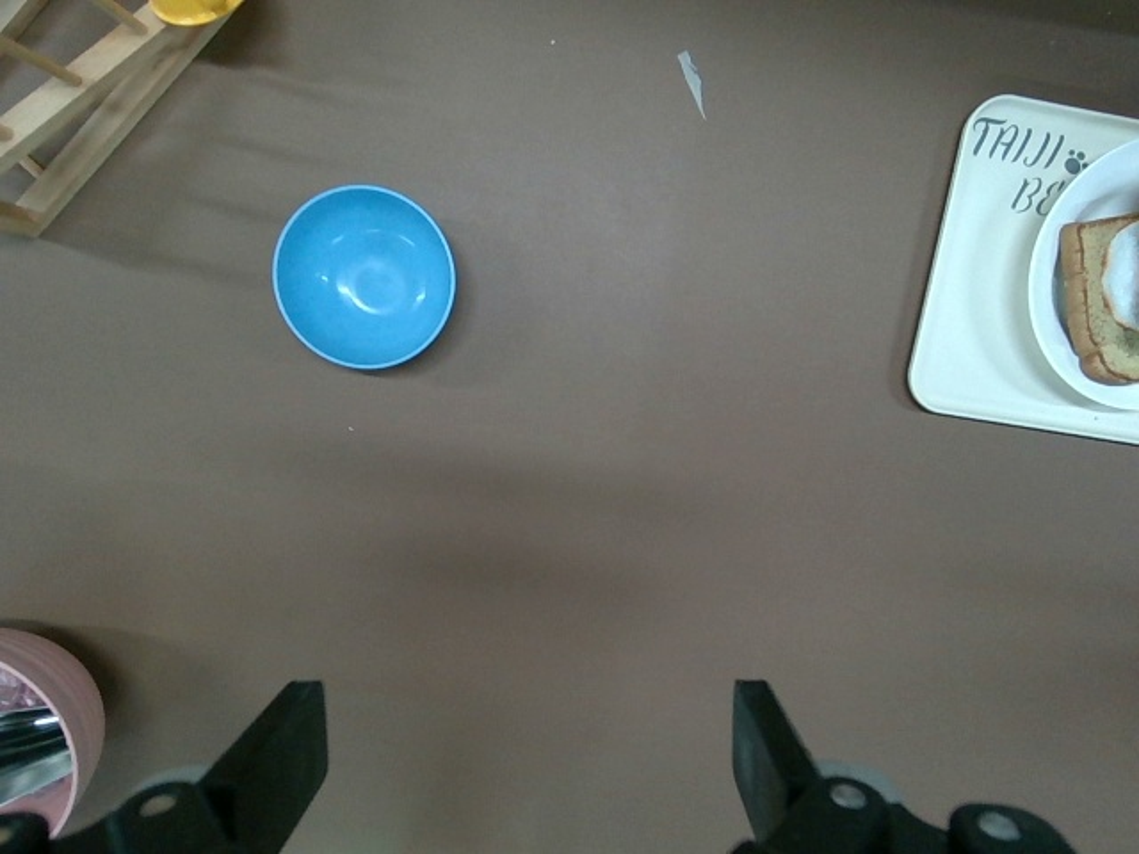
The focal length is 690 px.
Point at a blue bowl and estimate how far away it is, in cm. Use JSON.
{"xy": [362, 258], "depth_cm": 54.8}
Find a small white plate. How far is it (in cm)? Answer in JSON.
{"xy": [1106, 191], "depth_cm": 56.5}
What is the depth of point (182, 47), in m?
0.52
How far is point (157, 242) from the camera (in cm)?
55.1
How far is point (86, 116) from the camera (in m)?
0.52
